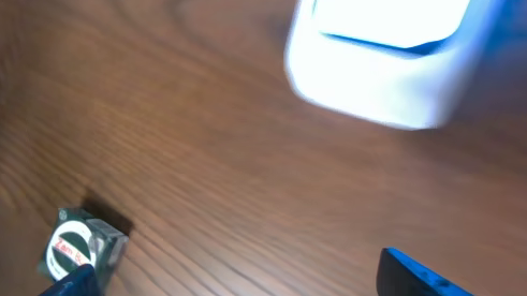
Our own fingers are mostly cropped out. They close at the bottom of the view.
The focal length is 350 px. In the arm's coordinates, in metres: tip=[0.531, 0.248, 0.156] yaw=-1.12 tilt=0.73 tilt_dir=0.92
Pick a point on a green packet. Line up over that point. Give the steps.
Green packet: at (85, 242)
Going straight down, the gripper lands at: (318, 255)
Error right in the image ≈ -0.186 m
Error up in the image ≈ 0.007 m
Image right, in the arm's axes = (cos(yaw), sin(yaw)) = (cos(-1.12), sin(-1.12)) = (0.436, -0.900)
Image up, in the arm's axes = (-sin(yaw), cos(yaw)) = (0.900, 0.436)
Move = error right × image right + error up × image up = -0.186 × (0.436, -0.900) + 0.007 × (0.900, 0.436) = (-0.075, 0.170) m
Goal = tip + move = (0.531, 0.248) + (-0.075, 0.170) = (0.456, 0.418) m
Distance to move = √((-0.075)² + 0.170²) = 0.186 m
Lined up to begin with (within 0.02 m)? 0.186 ≥ 0.02, so no
